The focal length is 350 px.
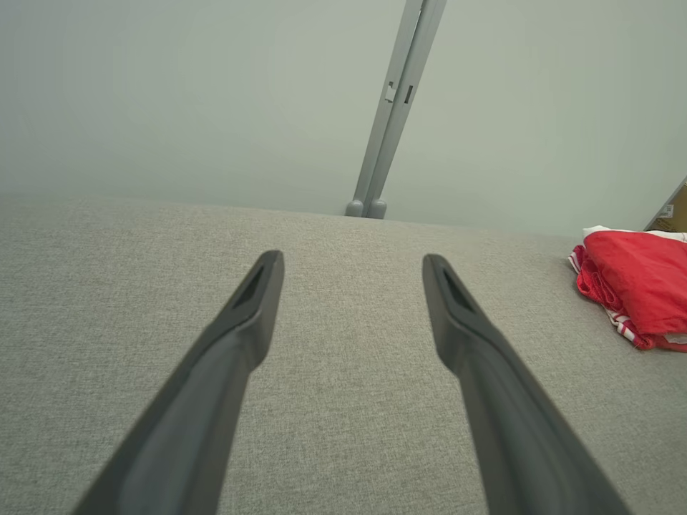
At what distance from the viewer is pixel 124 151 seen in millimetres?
557

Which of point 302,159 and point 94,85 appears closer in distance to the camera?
point 94,85

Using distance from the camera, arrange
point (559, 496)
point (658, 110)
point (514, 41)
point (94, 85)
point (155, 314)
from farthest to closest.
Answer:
point (658, 110) → point (514, 41) → point (94, 85) → point (155, 314) → point (559, 496)

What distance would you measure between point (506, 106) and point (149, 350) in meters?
0.721

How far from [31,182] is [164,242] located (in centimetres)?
40.9

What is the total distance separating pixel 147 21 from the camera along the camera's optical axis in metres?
0.453

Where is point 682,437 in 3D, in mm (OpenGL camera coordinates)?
(289, -154, -286)

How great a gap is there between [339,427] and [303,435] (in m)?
0.024

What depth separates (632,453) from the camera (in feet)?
0.862

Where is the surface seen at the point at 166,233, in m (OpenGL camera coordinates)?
(-0.170, 0.023, -0.332)

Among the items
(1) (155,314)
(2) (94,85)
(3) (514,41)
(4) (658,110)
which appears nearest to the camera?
(1) (155,314)

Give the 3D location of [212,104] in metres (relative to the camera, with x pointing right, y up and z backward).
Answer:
(-0.214, 0.250, -0.557)

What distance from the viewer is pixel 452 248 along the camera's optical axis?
17.08 inches

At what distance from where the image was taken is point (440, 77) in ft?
2.018

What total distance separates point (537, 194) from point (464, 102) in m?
0.317

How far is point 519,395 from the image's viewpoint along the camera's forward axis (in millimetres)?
68

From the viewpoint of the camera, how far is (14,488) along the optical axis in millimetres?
162

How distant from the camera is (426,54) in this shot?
0.587 metres

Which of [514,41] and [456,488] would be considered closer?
[456,488]

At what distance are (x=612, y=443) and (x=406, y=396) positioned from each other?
0.554ft

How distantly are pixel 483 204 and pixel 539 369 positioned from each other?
56.4cm

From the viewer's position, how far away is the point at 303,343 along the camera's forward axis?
0.266 metres

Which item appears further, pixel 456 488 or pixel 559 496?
pixel 456 488
